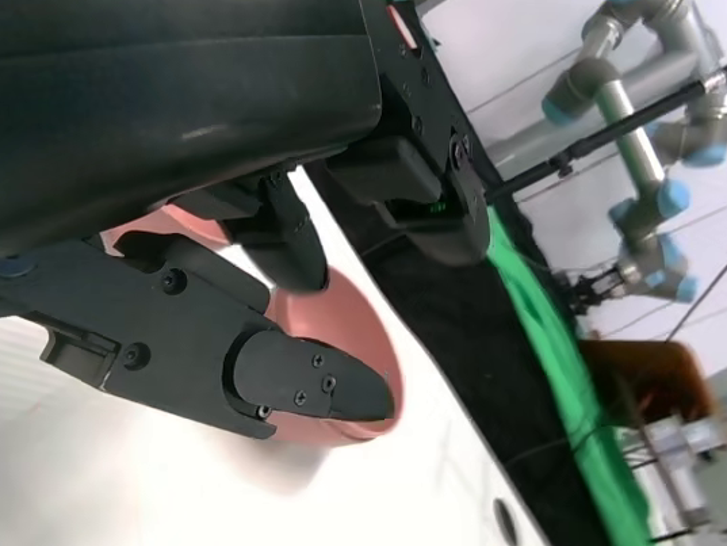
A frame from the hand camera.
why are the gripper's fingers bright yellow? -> they're not, they're black
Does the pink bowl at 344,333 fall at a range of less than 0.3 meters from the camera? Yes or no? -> No
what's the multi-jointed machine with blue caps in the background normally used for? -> moving and handling objects automatically
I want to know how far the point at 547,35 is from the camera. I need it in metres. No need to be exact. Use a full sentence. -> The point at 547,35 has a depth from the camera of 1.9 meters.
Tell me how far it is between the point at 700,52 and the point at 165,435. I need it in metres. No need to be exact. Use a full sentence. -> The actual distance between the point at 700,52 and the point at 165,435 is close to 1.8 meters.
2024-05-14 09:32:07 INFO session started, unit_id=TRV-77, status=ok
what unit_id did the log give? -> The log gives unit_id TRV-77.
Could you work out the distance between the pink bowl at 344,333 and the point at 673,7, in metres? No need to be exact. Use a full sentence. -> Going straight from the pink bowl at 344,333 to the point at 673,7 covers 1.6 meters.
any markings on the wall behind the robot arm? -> Yes, thin dark lines run across the pale wall.
